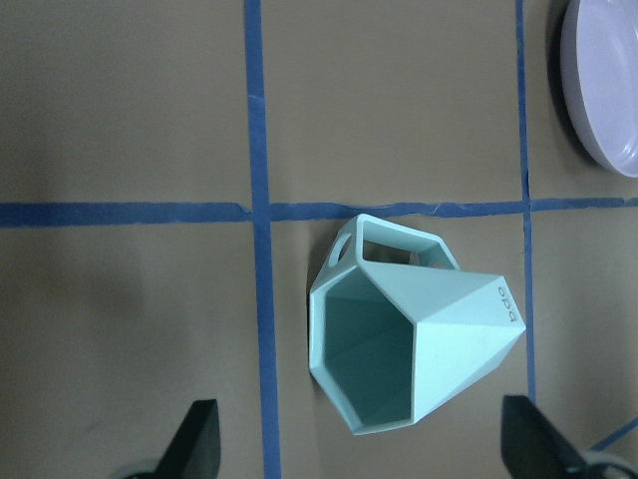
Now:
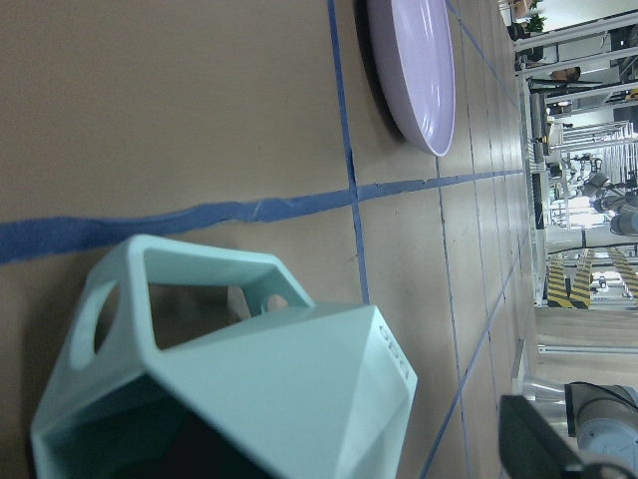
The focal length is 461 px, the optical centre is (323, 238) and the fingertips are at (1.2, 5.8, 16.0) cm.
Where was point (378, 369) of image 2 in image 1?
[486, 302]
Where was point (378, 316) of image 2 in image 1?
[501, 282]
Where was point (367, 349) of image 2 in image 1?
[481, 290]
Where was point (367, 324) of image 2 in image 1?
[487, 281]
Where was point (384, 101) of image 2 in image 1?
[574, 129]
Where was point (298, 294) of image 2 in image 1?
[450, 261]
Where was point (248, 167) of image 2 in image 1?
[433, 181]
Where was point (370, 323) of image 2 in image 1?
[490, 281]
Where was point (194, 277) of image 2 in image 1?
[389, 241]
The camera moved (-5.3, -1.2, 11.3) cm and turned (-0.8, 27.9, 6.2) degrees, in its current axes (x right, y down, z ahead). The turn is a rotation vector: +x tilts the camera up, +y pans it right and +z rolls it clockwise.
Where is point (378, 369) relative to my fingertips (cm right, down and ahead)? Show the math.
In image 1: (486, 302)
Lens distortion: small
With the camera's turn undone = (486, 302) rotated by (0.8, -27.9, -6.2) degrees = (260, 287)
Disparity in x = 260 - 378 = -118 px
Pixels from centre = 260 - 323 = -63 px
Depth = (focal length * move right - pixels from centre * move ahead) / disparity = (461 * (-5.3) - (-63) * 11.3) / (-118) = (-2443.3 - (-711.9)) / (-118) = -1731.4 / (-118) = 14.7 cm
Right of the camera = (x - centre x) * depth / focal length = (378 - 323) * 14.7 / 461 = 1.8 cm
Down from the camera = (y - centre y) * depth / focal length = (369 - 238) * 14.7 / 461 = 4.2 cm
Offset = (right, down, depth) - fingertips = (1.8, 4.2, 14.7) - (1.2, 5.8, 16.0) = (0.6, -1.6, -1.3) cm
Between the fingers? maybe
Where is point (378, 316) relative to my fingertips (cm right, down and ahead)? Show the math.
In image 1: (501, 282)
Lens distortion: small
With the camera's turn undone = (501, 282) rotated by (0.8, -27.9, -6.2) degrees = (272, 266)
Disparity in x = 272 - 378 = -106 px
Pixels from centre = 272 - 323 = -51 px
Depth = (focal length * move right - pixels from centre * move ahead) / disparity = (461 * (-5.3) - (-51) * 11.3) / (-106) = (-2443.3 - (-576.3)) / (-106) = -1867 / (-106) = 17.6 cm
Right of the camera = (x - centre x) * depth / focal length = (378 - 323) * 17.6 / 461 = 2.1 cm
Down from the camera = (y - centre y) * depth / focal length = (316 - 238) * 17.6 / 461 = 3.0 cm
Offset = (right, down, depth) - fingertips = (2.1, 3.0, 17.6) - (1.2, 5.8, 16.0) = (0.9, -2.8, 1.6) cm
Between the fingers? no
